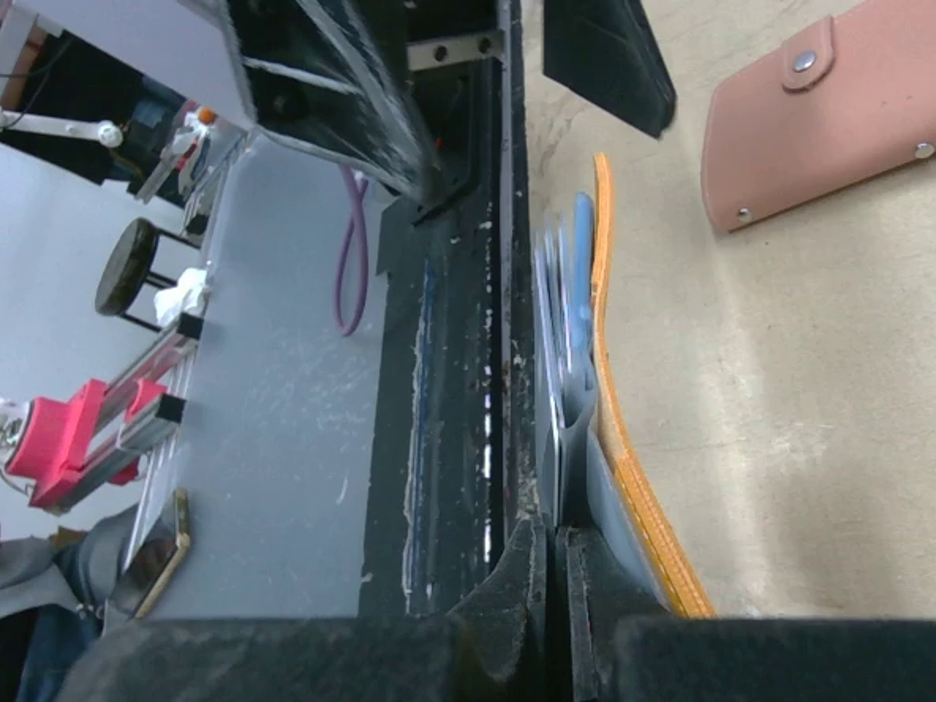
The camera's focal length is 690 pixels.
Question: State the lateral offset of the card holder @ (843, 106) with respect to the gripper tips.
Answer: The side-to-side move that centers the gripper on the card holder @ (843, 106) is 11.1 centimetres right.

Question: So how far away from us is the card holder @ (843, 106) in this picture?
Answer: The distance from the camera to the card holder @ (843, 106) is 26.4 centimetres.

